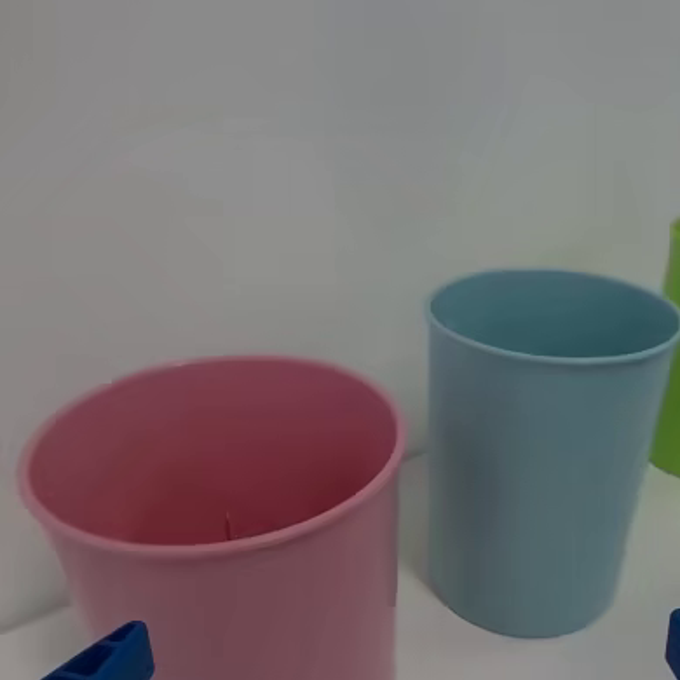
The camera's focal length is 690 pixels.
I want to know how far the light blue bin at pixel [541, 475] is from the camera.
0.420 meters

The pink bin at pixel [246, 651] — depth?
0.274 meters

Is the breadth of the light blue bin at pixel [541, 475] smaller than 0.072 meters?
no

